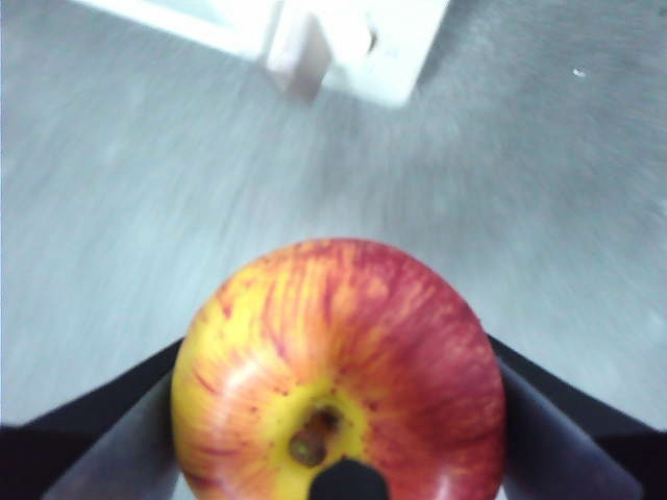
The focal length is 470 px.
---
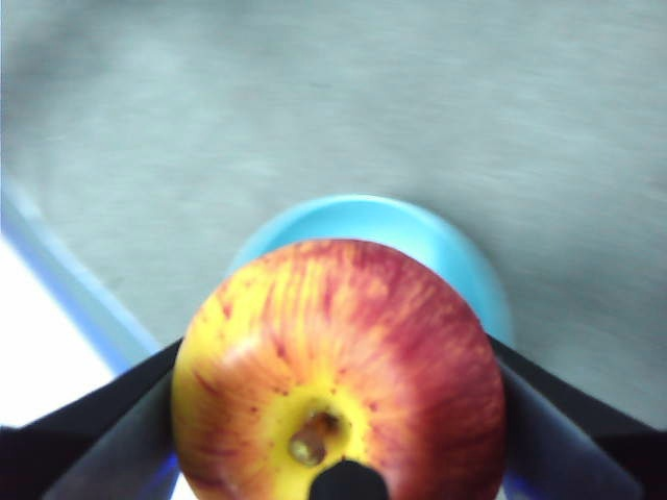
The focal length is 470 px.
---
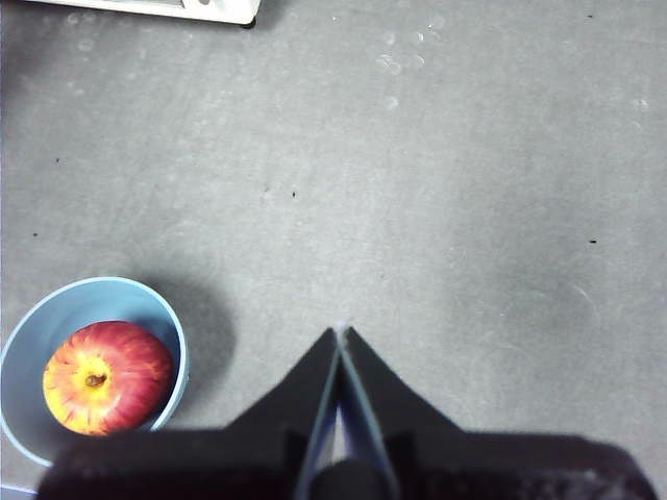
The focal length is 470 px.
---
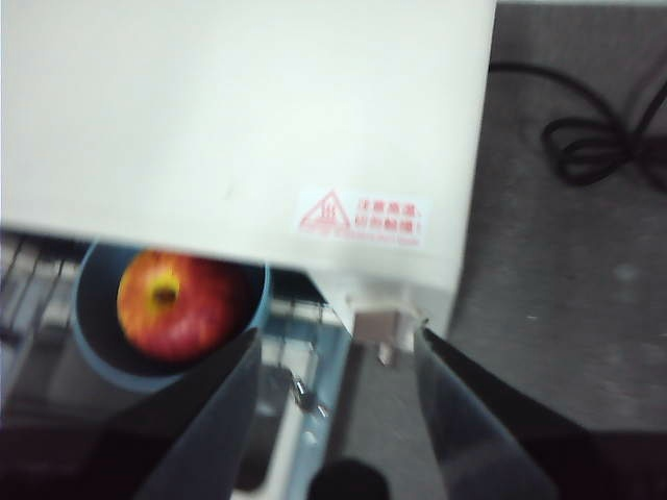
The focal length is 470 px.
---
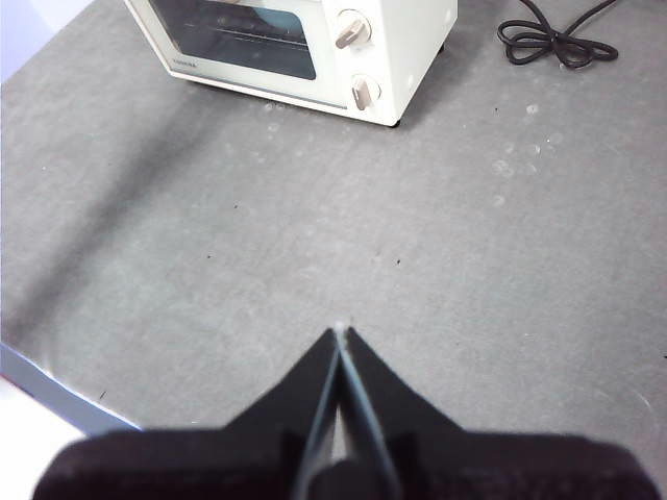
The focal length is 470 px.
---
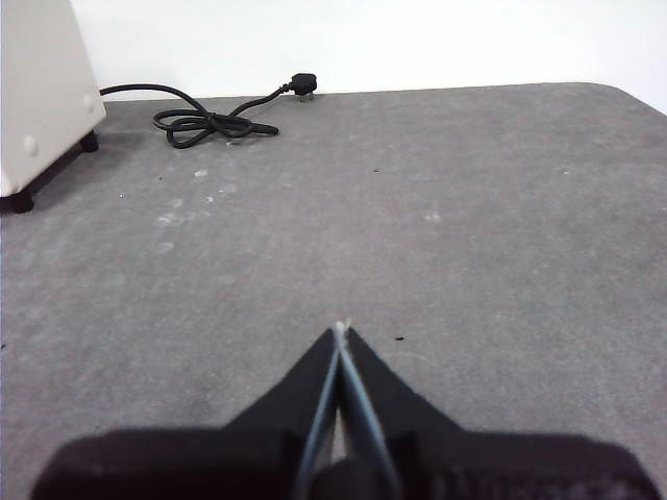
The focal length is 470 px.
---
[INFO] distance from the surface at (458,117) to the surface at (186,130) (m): 0.34
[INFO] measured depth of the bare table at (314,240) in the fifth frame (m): 0.53
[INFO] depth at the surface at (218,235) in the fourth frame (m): 0.19
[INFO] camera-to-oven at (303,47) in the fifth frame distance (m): 0.54
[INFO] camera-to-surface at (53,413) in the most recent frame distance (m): 0.25
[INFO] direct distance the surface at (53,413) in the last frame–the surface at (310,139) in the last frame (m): 0.41
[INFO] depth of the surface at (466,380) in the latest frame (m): 0.26
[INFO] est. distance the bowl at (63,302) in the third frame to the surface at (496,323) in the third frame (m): 0.31
